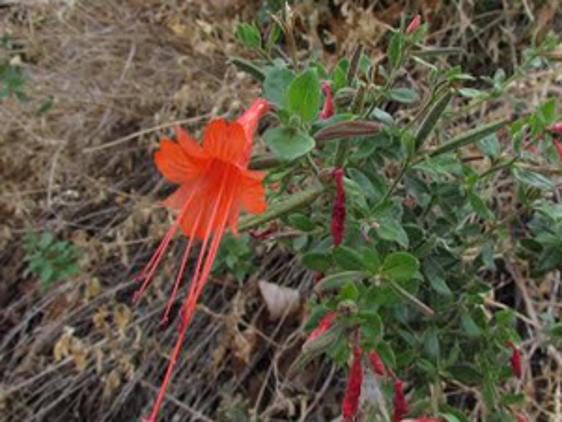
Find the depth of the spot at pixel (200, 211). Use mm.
about 251 mm
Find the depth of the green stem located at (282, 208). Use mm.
about 249 mm
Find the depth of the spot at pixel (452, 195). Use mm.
about 289 mm
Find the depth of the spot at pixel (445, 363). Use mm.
about 291 mm
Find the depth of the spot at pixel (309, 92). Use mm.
about 242 mm
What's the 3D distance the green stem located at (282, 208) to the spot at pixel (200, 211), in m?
about 0.018 m
